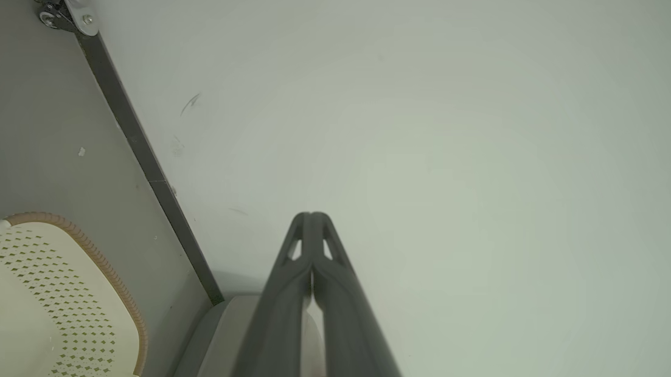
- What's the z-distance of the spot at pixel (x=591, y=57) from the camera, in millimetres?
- 412 millimetres.
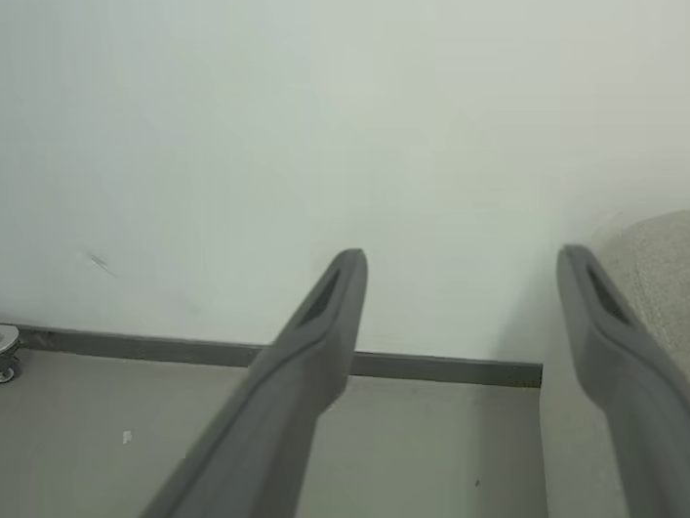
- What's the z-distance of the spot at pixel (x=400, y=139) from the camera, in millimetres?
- 419 millimetres.
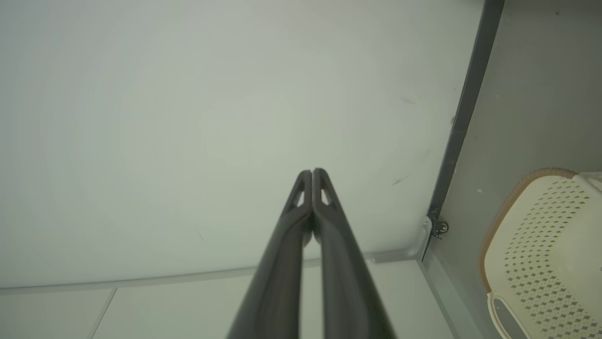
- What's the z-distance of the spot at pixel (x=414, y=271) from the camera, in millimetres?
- 829 millimetres.
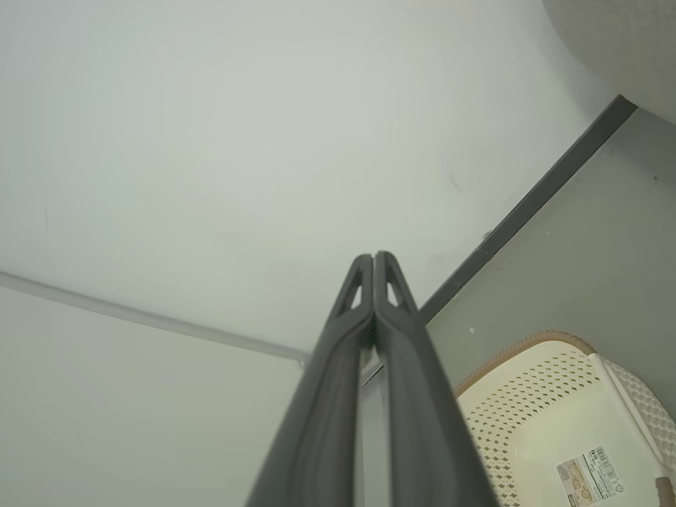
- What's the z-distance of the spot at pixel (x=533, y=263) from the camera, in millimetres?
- 620 millimetres.
